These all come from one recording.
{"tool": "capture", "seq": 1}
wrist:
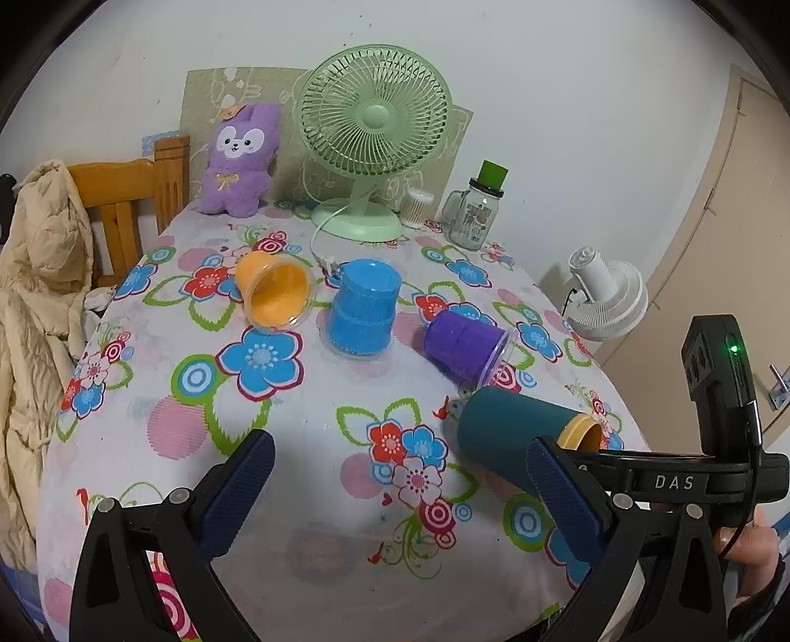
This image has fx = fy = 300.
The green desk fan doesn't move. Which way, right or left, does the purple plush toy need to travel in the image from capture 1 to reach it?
right

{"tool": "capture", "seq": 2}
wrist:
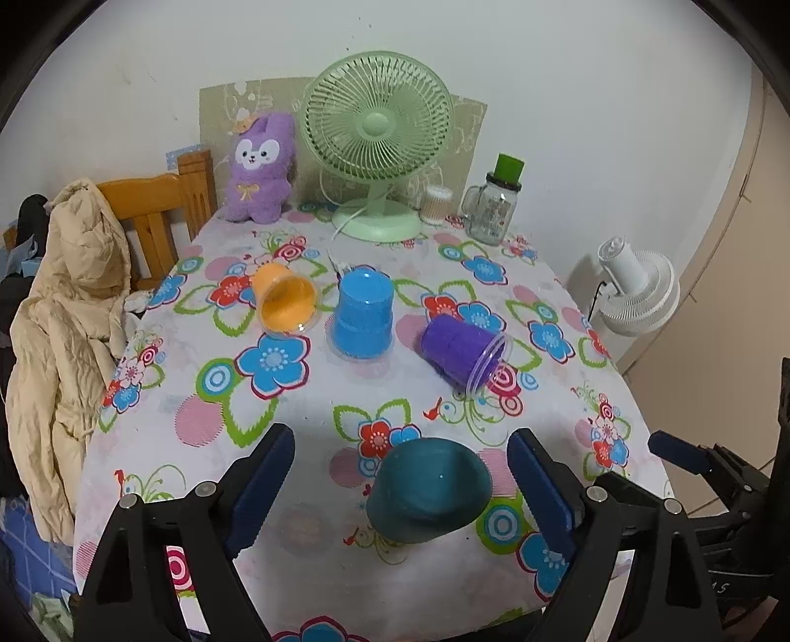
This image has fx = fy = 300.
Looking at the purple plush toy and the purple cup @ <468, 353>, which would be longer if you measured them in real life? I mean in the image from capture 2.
purple plush toy

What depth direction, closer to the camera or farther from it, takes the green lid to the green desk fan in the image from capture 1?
closer

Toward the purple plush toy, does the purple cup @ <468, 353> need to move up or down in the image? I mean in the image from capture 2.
up

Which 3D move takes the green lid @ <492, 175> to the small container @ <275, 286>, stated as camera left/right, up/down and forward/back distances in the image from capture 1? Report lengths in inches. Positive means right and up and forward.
-12.6, -10.2, -7.0

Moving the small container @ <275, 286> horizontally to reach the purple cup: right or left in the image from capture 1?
right

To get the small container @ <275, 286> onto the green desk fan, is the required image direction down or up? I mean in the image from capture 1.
up

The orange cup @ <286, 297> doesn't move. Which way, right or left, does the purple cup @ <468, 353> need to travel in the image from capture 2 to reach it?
left

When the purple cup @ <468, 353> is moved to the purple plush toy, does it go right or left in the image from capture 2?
left

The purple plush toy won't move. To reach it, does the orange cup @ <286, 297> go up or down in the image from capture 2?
up

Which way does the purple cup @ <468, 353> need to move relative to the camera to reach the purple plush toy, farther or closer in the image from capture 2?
farther

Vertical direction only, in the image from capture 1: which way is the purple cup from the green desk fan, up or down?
down

